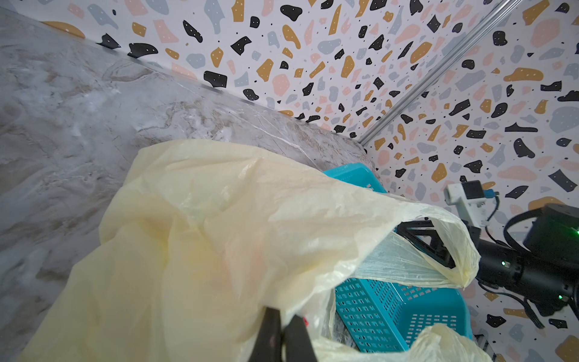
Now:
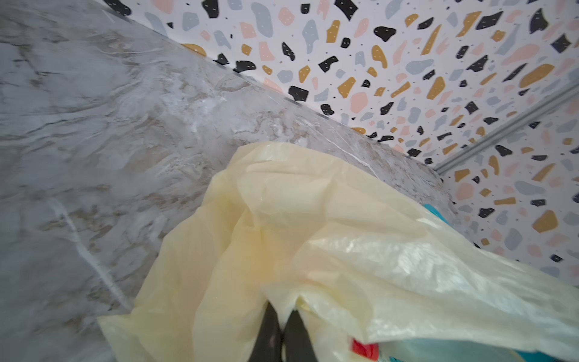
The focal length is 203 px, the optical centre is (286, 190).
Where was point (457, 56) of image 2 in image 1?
[359, 36]
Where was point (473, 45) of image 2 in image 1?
[371, 25]
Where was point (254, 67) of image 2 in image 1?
[155, 51]
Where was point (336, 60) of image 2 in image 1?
[249, 41]
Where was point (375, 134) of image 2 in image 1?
[303, 115]
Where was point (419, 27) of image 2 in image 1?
[322, 7]
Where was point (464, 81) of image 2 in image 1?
[369, 59]
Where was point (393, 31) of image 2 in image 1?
[300, 10]
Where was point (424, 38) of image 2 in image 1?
[328, 18]
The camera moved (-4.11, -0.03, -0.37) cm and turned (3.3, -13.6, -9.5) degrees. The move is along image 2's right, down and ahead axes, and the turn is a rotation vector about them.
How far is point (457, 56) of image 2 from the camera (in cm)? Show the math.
Same point in image 1: (359, 36)
Lens distortion: small, but non-square pixels can throw off triangulation
Depth ~ 49.2 cm
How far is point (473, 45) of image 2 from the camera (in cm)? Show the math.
Same point in image 1: (371, 25)
Lens distortion: small, but non-square pixels can throw off triangulation
Depth ~ 47.4 cm
